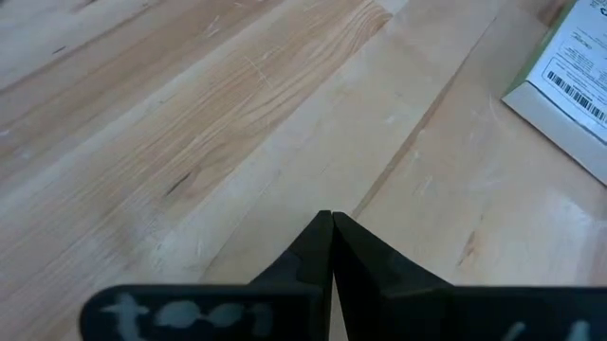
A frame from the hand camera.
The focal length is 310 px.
nearer of the spot at pixel <142, 112> and the spot at pixel <527, 134> ... the spot at pixel <142, 112>
the spot at pixel <464, 161> depth from viewpoint ... 0.133 m
camera range to the spot at pixel <441, 46> ... 0.155 m
the spot at pixel <79, 98> compared to the spot at pixel <415, 65>, nearer ... the spot at pixel <79, 98>
lens-to-spot at pixel <484, 25> distance ... 0.169 m
